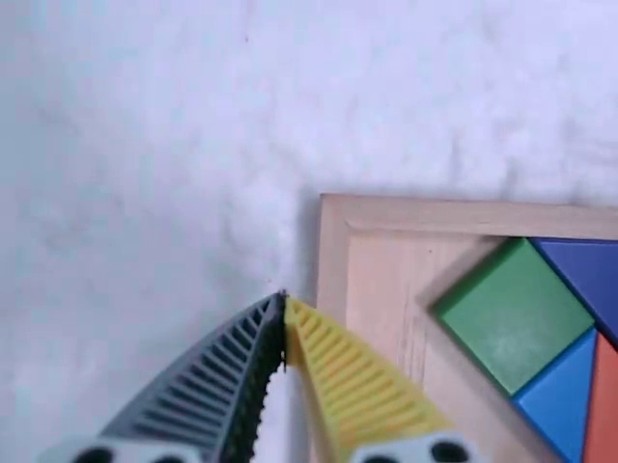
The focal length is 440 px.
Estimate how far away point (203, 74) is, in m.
0.118
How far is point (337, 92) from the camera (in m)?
0.120
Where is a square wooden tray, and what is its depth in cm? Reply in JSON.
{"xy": [334, 251], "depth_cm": 11.8}
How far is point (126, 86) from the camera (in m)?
0.117
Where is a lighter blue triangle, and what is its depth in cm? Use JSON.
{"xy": [560, 386], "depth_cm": 12.0}
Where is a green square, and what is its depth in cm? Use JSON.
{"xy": [506, 314], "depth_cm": 11.9}
